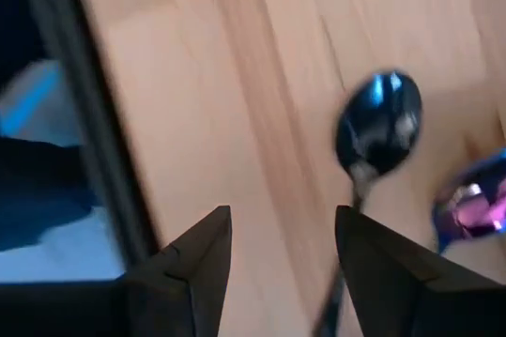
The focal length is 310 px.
[request] How big is the sideways gap from the hand to the spoon seen at (481, 203), and which way?
[reply] Right by 10.0 cm
[request] I want to know how far the spoon seen at (481, 203) is from the camera.
[reply] 15.0 cm
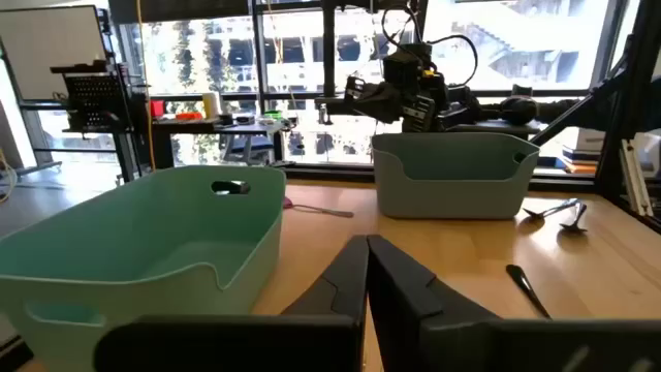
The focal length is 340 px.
[request] How big is the sideways gap from the hand to the dark glossy metal spoon seen at (514, 272), and which way?
[reply] Right by 21.8 cm
[request] I want to know how far the dark glossy metal spoon seen at (514, 272) is from the camera.
[reply] 42.0 cm
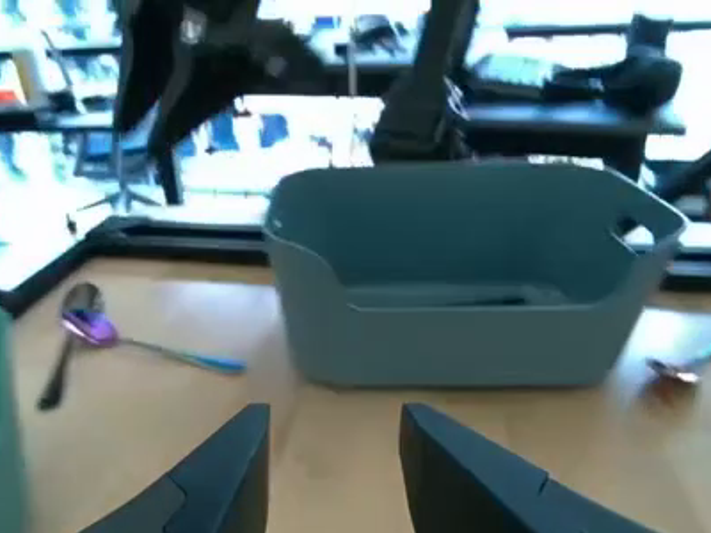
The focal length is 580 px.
[request] How big is the sideways gap from the hand to the spoon seen at (685, 373), and which way?
[reply] Right by 27.9 cm
[request] I want to know how far the spoon seen at (685, 373) is from the camera.
[reply] 41.0 cm
